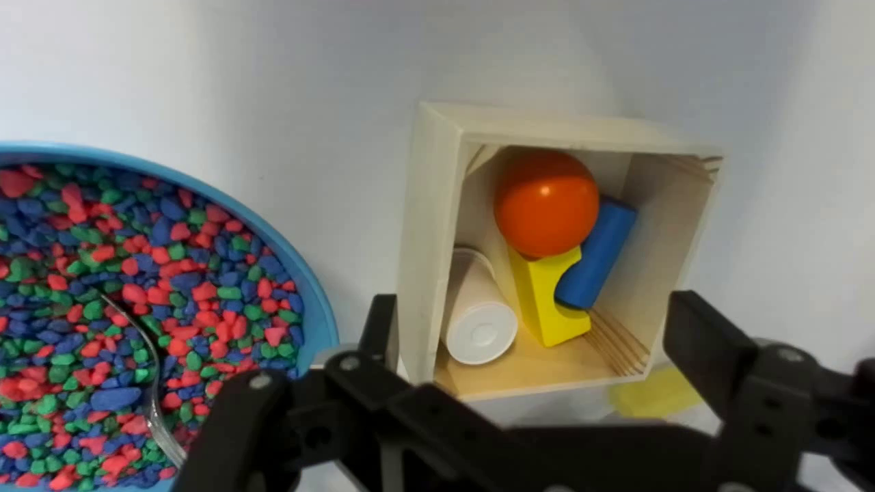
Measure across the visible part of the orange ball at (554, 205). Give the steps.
True size ≈ 4.9 cm
Endpoints: (496, 195), (597, 213)
Size in pixels = √((597 − 496)² + (213 − 195)²) = 103 px
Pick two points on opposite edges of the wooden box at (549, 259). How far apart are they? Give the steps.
True size ≈ 14.1 cm
Endpoints: (401, 246), (684, 271)
Size in pixels = √((684 − 401)² + (271 − 246)²) = 284 px
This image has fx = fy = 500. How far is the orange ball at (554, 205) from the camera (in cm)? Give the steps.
Depth = focal length × true size ÷ size in pixels = 500 × 4.9 ÷ 103 = 23.8 cm
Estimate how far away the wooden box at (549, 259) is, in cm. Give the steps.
Depth = focal length × true size ÷ size in pixels = 500 × 14.1 ÷ 284 = 24.8 cm
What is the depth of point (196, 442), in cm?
9.1
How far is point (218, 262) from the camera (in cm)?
19.8
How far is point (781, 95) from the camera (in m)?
0.299
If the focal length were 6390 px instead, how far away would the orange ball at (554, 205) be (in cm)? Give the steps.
Depth = focal length × true size ÷ size in pixels = 6390 × 4.9 ÷ 103 = 304.0 cm
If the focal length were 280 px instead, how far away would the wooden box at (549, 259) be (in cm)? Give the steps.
Depth = focal length × true size ÷ size in pixels = 280 × 14.1 ÷ 284 = 13.9 cm
